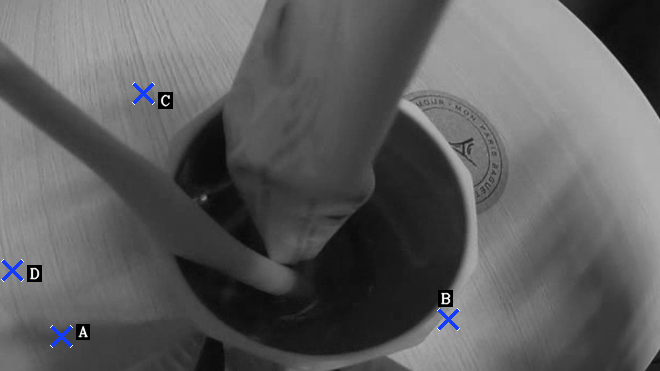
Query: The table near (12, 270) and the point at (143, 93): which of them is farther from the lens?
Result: point at (143, 93)
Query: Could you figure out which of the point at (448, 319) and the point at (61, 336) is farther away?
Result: point at (448, 319)
